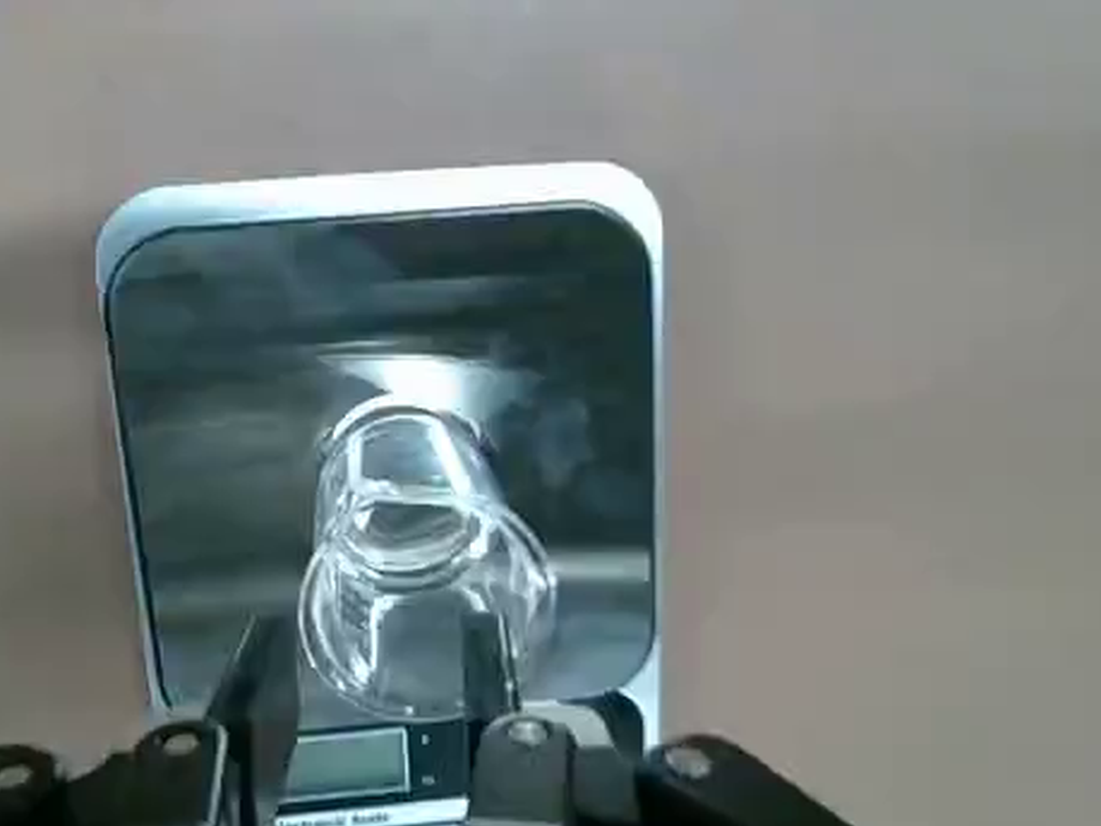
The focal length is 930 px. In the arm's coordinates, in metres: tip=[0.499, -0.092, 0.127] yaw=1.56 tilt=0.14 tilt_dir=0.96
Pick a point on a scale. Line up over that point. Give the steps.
Scale: pixel (488, 296)
Going straight down, the gripper lands at: (368, 505)
Gap right in the picture ≈ 0.034 m
Gap up in the picture ≈ 0.043 m
Picture right, in the arm's axes = (cos(yaw), sin(yaw)) = (cos(1.56), sin(1.56)) = (0.011, 1.000)
Picture up, in the arm's axes = (-sin(yaw), cos(yaw)) = (-1.000, 0.011)
Move = gap right × picture right + gap up × picture up = 0.034 × (0.011, 1.000) + 0.043 × (-1.000, 0.011) = (-0.043, 0.034) m
Target = tip + move = (0.499, -0.092) + (-0.043, 0.034) = (0.456, -0.058) m
Distance to move = √((-0.043)² + 0.034²) = 0.055 m
Lined up already (within 0.02 m)? 0.055 ≥ 0.02, so no
